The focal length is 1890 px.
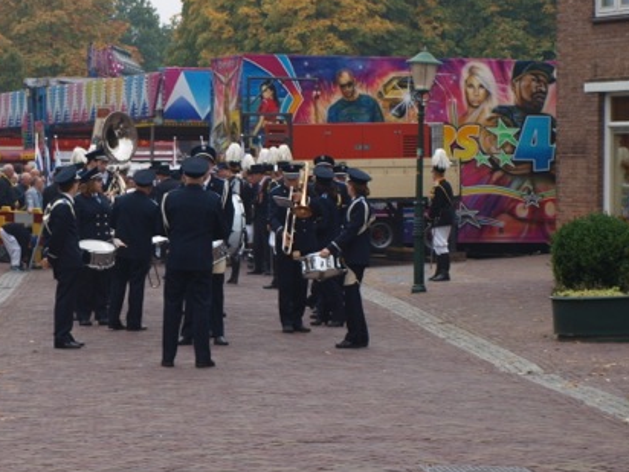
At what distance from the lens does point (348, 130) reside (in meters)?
37.4

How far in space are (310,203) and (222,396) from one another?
6269mm

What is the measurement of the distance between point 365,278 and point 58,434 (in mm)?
20371

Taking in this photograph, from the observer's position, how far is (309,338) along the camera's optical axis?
68.5ft

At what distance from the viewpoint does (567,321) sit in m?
20.3

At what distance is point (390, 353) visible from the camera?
1923cm

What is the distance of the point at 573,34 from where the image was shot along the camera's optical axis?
31346 millimetres

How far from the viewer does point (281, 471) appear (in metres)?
11.0

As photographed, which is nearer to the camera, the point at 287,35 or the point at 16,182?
the point at 16,182

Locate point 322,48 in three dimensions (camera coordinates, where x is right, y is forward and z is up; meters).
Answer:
(0.25, 57.85, 5.74)

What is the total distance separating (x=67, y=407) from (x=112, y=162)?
71.5 ft

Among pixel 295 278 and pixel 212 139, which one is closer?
pixel 295 278

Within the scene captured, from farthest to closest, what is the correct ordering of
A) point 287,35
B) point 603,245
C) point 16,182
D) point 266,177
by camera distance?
point 287,35 > point 16,182 > point 266,177 > point 603,245

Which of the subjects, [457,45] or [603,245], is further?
[457,45]

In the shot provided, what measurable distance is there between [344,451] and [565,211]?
66.7 ft

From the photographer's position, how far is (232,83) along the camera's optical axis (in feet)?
122

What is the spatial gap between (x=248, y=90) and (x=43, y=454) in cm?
2554

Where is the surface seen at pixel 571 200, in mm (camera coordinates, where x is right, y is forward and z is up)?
(4268, 31652, 583)

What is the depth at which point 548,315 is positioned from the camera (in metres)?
23.8

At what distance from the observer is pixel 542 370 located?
1778 centimetres

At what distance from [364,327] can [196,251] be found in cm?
306

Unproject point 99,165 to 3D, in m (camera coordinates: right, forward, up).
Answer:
(-2.65, 23.25, 0.87)

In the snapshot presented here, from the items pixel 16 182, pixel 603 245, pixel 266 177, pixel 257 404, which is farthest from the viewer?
pixel 16 182
